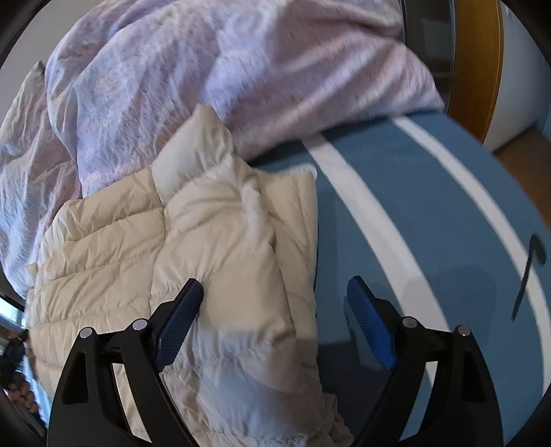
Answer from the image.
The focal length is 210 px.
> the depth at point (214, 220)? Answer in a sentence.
The camera is 0.132 m from point (214, 220).
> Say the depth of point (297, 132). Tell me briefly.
0.212 m or so.
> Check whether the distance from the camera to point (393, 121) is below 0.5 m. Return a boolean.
True
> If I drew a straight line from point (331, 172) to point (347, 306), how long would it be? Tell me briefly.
Best guess: 0.127 m.
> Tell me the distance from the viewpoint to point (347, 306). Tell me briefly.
Depth: 0.131 m.
